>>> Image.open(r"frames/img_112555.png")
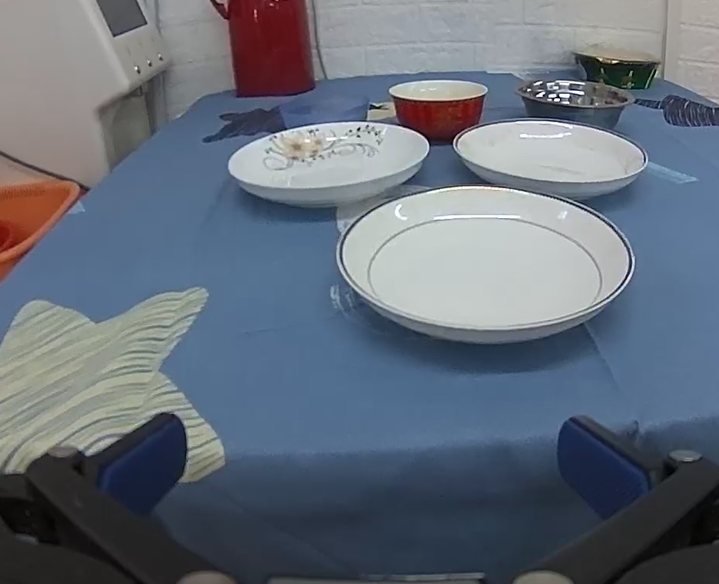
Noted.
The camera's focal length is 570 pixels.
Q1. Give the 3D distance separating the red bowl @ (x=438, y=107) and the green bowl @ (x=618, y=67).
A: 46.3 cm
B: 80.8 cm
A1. A

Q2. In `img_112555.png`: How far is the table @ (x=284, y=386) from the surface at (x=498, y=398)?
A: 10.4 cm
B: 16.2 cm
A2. A

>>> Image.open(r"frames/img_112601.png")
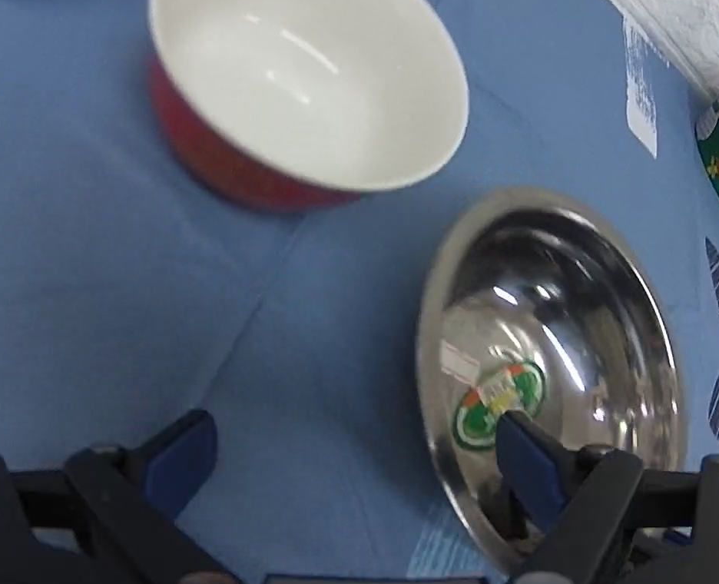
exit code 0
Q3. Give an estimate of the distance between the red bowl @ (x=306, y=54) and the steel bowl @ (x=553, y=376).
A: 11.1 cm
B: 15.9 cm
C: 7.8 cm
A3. B

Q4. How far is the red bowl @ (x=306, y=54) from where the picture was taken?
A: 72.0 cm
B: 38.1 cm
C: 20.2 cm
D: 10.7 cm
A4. C

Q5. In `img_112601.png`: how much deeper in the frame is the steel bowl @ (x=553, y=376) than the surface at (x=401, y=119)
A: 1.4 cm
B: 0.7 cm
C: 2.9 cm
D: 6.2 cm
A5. C

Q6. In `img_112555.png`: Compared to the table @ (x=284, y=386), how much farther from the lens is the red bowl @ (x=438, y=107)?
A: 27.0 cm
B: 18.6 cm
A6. A

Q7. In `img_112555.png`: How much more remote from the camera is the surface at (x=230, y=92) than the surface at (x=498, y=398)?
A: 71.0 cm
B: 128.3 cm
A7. A

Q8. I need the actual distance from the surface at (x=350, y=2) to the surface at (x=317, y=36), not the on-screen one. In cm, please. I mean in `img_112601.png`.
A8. 1.8 cm

